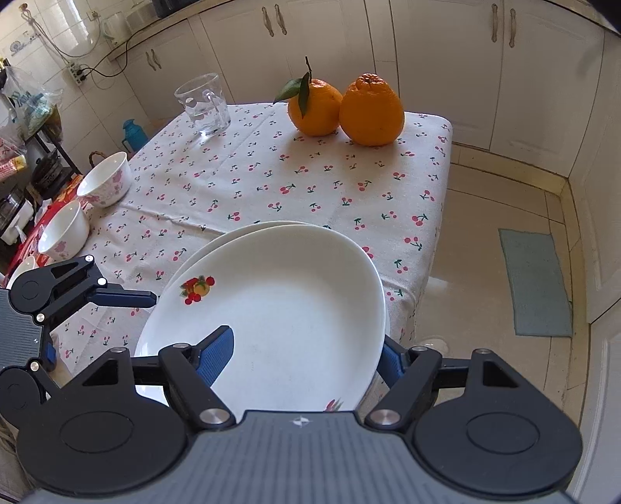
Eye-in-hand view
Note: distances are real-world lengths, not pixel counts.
The spot at pixel column 419, row 71 and the spot at pixel column 91, row 265 sit about 1088 millimetres from each other.
The spot at pixel column 127, row 124 and the spot at pixel column 214, row 112 sit about 1456 millimetres from each other.
The spot at pixel column 460, row 215 and the spot at pixel column 143, row 245 sit about 958 millimetres from each other.
